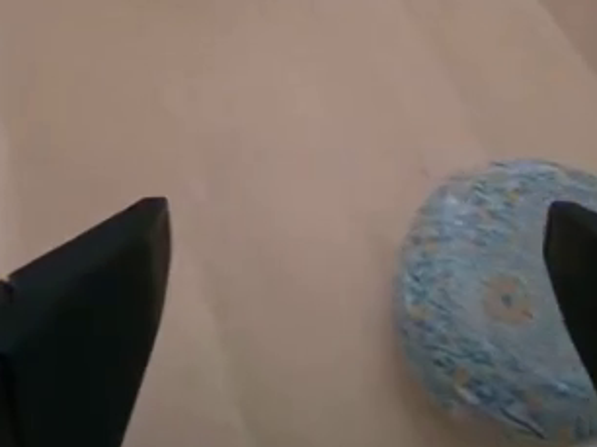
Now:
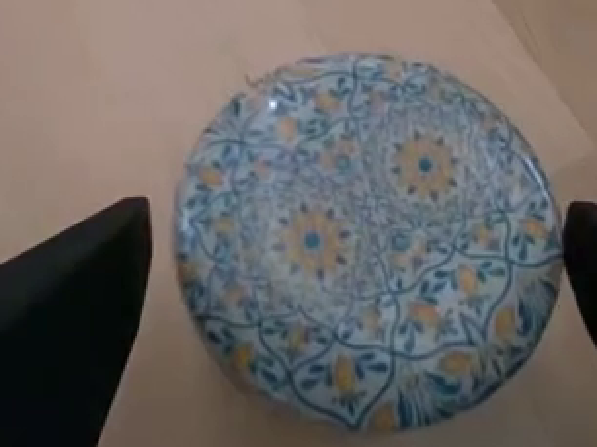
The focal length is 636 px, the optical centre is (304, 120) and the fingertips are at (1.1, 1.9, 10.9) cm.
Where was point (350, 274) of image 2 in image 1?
[536, 325]
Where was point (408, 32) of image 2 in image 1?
[558, 141]
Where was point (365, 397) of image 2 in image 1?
[551, 415]
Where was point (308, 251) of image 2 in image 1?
[505, 307]
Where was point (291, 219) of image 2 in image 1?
[491, 283]
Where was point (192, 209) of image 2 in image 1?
[419, 270]
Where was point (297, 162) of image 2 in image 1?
[495, 241]
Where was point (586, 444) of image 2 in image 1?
out of view
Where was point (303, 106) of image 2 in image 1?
[495, 200]
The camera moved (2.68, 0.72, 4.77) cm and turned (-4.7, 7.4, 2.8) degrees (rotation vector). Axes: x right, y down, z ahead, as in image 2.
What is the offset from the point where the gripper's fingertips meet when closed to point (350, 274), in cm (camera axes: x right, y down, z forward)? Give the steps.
Match in image 1: (536, 325)
Lens distortion: small
Without the rotation = (536, 325) rotated by (4.7, -7.4, -2.8) degrees = (451, 253)
Disparity in x = 451 - 350 = 101 px
Pixels from centre = 451 - 304 = 147 px
Depth = (focal length * move right - pixels from centre * move ahead) / disparity = (636 * 2.68 - 147 * 4.77) / 101 = (1704.48 - 701.19) / 101 = 1003.29 / 101 = 9.9 cm
Right of the camera = (x - centre x) * depth / focal length = (350 - 304) * 9.9 / 636 = 0.7 cm
Down from the camera = (y - centre y) * depth / focal length = (274 - 120) * 9.9 / 636 = 2.4 cm
From the fingertips = (right, down, depth) - fingertips = (0.7, 2.4, 9.9) - (1.1, 1.9, 10.9) = (-0.4, 0.5, -1.0) cm
Between the fingers? yes
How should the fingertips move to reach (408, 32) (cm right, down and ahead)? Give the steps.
Match in image 1: (558, 141)
Lens distortion: small
Without the rotation = (558, 141) rotated by (4.7, -7.4, -2.8) degrees = (467, 79)
Disparity in x = 467 - 408 = 59 px
Pixels from centre = 467 - 304 = 163 px
Depth = (focal length * move right - pixels from centre * move ahead) / disparity = (636 * 2.68 - 163 * 4.77) / 59 = (1704.48 - 777.51) / 59 = 926.97 / 59 = 15.7 cm
Right of the camera = (x - centre x) * depth / focal length = (408 - 304) * 15.7 / 636 = 2.6 cm
Down from the camera = (y - centre y) * depth / focal length = (32 - 120) * 15.7 / 636 = -2.2 cm
From the fingertips = (right, down, depth) - fingertips = (2.6, -2.2, 15.7) - (1.1, 1.9, 10.9) = (1.5, -4.1, 4.8) cm
Between the fingers? no
